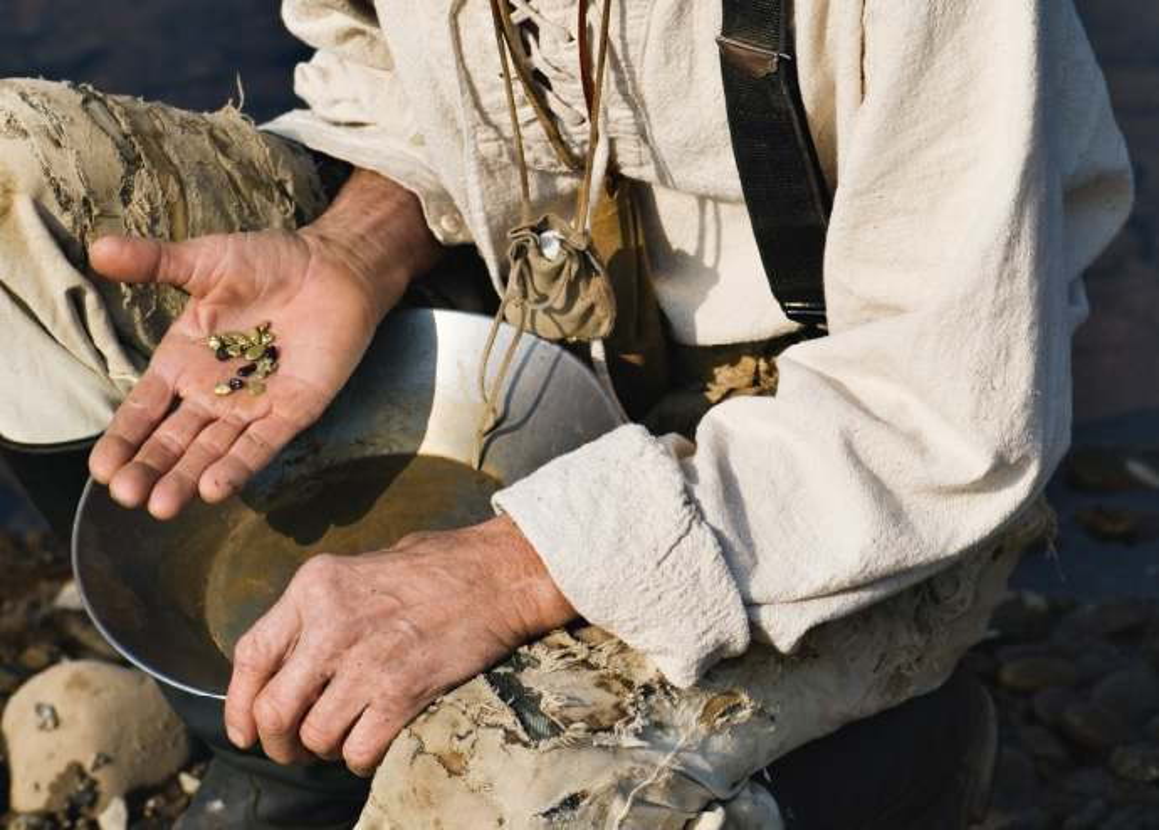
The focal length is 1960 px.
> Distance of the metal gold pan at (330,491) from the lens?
1143 millimetres
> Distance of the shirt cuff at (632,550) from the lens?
905 millimetres
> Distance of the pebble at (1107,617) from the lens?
1473 millimetres
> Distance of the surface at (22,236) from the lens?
1079 millimetres
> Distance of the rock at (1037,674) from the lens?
1406 millimetres
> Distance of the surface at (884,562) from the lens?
914 millimetres
